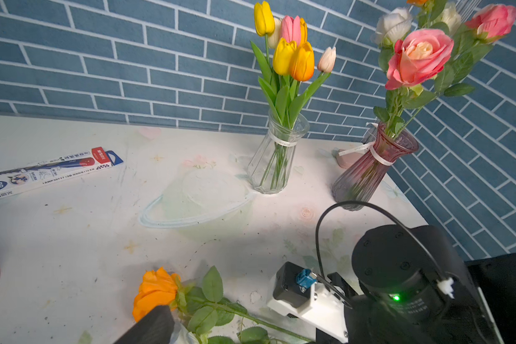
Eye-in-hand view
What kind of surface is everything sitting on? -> It's a white tabletop with some faint coloured marks on it.
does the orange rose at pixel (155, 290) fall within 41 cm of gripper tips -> yes
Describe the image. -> A robot's wrist camera looks over a white table with tulips and roses in two vases, an orange rose lying in front, and blue brick-pattern tiles behind.
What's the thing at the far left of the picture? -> It's a long, thin package with a white, blue and red design.
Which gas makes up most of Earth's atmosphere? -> Nitrogen
